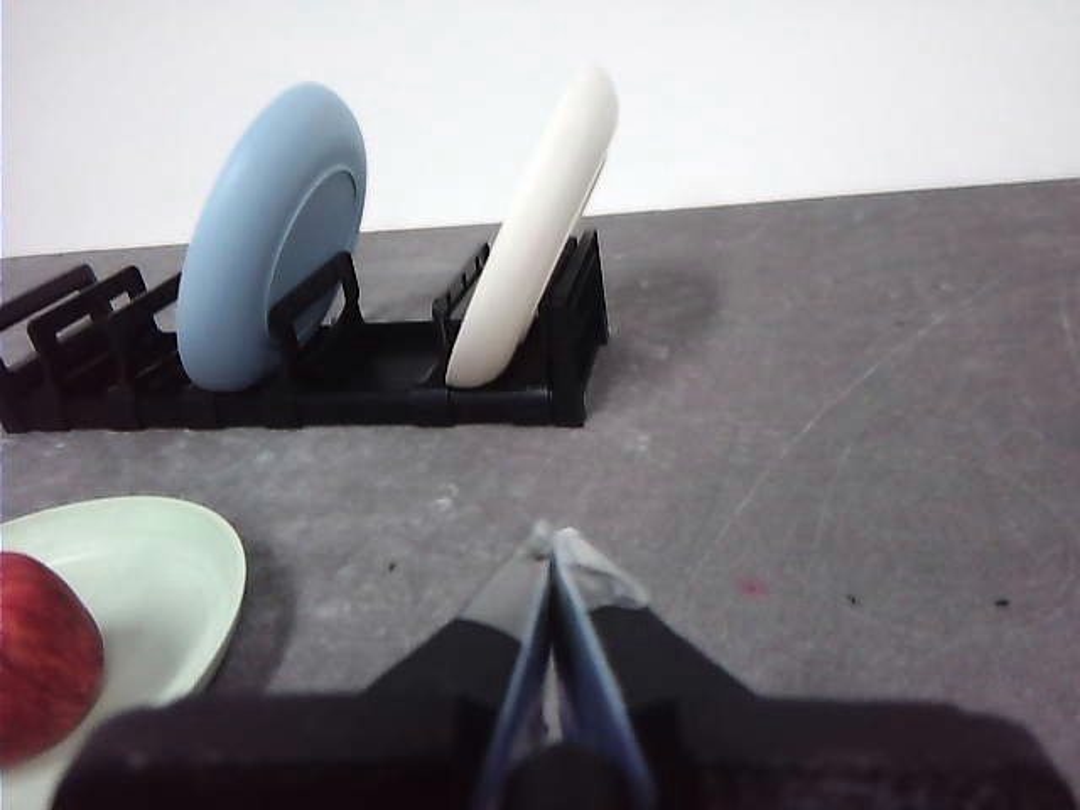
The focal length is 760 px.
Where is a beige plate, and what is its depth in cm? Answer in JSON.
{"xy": [532, 220], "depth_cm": 35.2}
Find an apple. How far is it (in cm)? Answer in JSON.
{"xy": [43, 675], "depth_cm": 26.1}
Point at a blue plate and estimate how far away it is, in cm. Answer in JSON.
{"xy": [269, 238], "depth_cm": 40.2}
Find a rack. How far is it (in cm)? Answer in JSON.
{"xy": [390, 380], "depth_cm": 50.3}
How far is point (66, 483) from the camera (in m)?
0.46
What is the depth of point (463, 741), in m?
0.06
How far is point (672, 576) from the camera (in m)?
0.32
